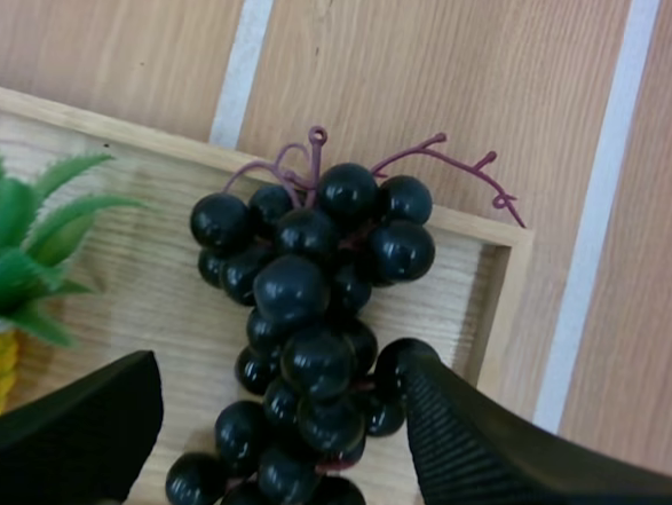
Depth reading at the point at x=408, y=472? Answer: about 184 mm
whats closer to the camera the point at x=613, y=420 or the point at x=504, y=448 Answer: the point at x=504, y=448
Please verify whether the lens is less than 100 mm from the point at x=412, y=490. Return a boolean. Answer: false
What's the camera's distance to the point at x=316, y=123? Answer: about 187 mm
Give me the depth of the point at x=141, y=229. Answer: about 180 mm
